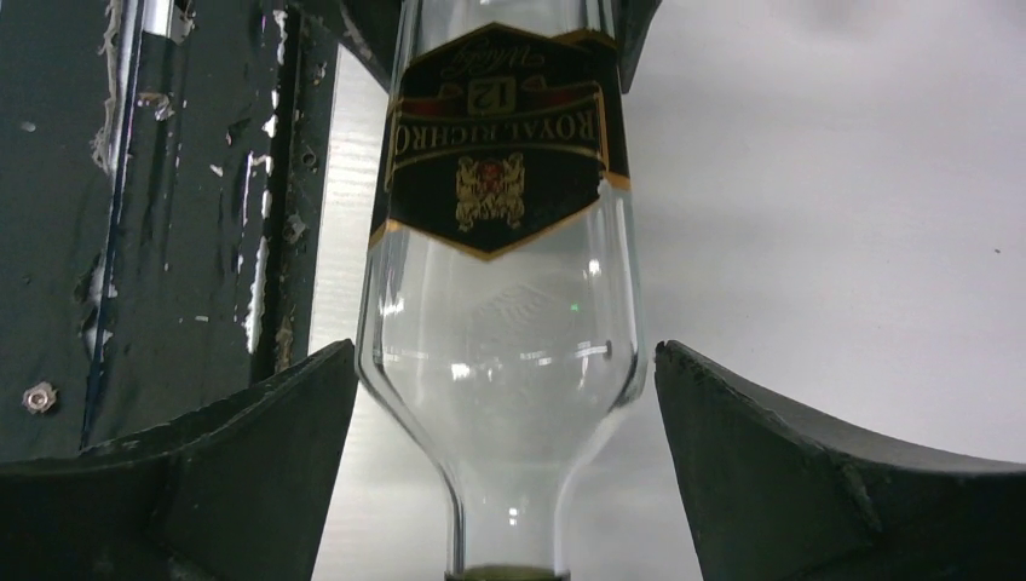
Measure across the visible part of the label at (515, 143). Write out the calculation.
Actual size ≈ 5.9 cm
Endpoints: (386, 134), (625, 151)
Size in the image = √((625 - 386)² + (151 - 134)²) = 240 px
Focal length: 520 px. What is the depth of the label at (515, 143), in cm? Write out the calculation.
Distance = focal length · actual size / size in the image = 520 · 5.9 / 240 = 12.8 cm
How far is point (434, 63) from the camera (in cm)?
13.2
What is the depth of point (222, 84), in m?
0.222
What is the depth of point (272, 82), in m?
0.224
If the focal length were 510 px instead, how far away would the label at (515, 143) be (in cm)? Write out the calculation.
Distance = focal length · actual size / size in the image = 510 · 5.9 / 240 = 12.5 cm
